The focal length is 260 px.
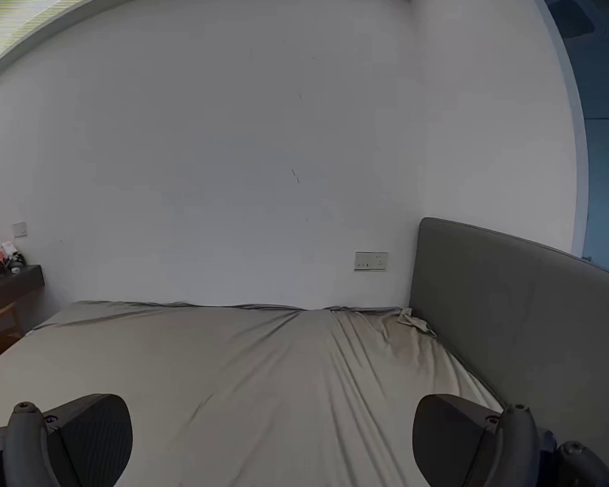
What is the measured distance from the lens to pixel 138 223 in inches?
42.92

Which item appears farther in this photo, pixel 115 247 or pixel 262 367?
pixel 115 247

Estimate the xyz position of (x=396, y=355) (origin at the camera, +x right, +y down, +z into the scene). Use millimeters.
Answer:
(361, 412, 880)

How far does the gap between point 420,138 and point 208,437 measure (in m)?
1.503

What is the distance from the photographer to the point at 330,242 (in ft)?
4.065

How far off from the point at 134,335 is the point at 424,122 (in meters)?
1.720

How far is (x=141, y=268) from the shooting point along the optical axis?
3.713ft

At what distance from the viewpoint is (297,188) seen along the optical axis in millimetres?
1170

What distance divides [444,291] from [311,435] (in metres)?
0.808

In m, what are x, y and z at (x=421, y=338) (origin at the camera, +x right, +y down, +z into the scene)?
(0.528, 0.398, 1.008)

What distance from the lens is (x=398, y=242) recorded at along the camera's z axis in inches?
50.55

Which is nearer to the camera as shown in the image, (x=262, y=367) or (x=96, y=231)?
(x=262, y=367)

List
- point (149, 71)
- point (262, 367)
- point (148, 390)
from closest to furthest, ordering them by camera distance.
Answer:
point (148, 390), point (262, 367), point (149, 71)

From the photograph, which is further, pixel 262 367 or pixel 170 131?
pixel 170 131

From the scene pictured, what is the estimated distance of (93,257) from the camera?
3.533 ft

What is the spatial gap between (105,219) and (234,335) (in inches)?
35.78

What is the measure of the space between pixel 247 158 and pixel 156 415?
1.057m

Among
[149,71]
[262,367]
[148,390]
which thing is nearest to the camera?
[148,390]

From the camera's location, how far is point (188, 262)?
1.163 meters

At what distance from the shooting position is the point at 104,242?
1.076 meters

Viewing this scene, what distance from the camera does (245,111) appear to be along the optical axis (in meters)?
1.072

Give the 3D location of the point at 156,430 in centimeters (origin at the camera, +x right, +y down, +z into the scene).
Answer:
(-36.2, 46.3, 44.8)

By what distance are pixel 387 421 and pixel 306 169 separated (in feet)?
3.388
